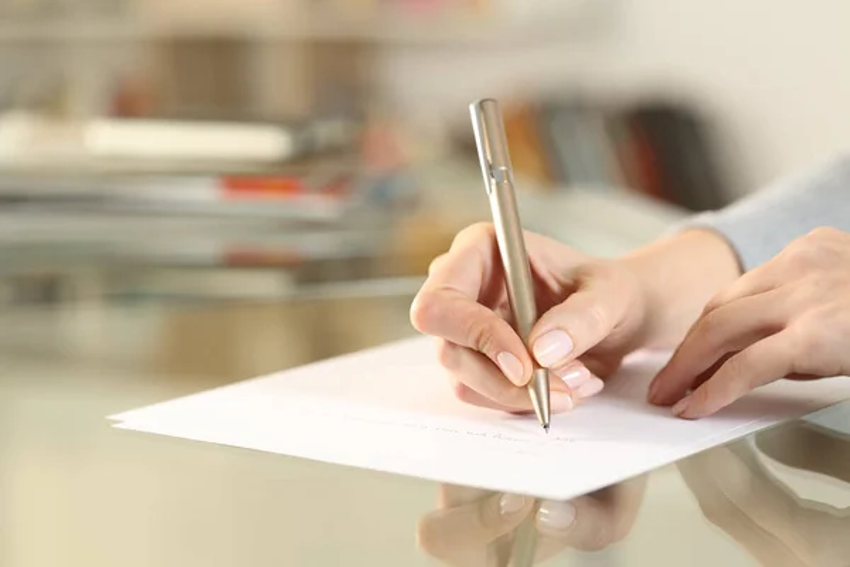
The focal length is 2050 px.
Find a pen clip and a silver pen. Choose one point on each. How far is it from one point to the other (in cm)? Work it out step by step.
Pen clip: pixel (490, 142), depth ~ 82.9 cm
Silver pen: pixel (509, 236), depth ~ 81.8 cm
Difference across the image ~ 3.9 cm
Depth difference = 82.9 - 81.8 = 1.1 cm
Straight-line distance = sqrt(difference across the image**2 + depth difference**2) = sqrt(3.9**2 + 1.1**2) = 4.1 cm
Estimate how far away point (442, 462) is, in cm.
74.7
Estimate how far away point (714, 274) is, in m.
0.952
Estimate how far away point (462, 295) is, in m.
0.833
